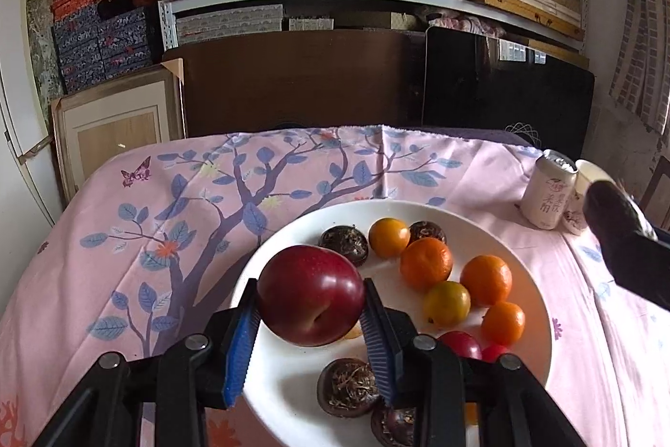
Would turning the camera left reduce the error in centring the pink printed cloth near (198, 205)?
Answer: yes
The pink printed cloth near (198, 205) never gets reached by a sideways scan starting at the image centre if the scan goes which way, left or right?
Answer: right
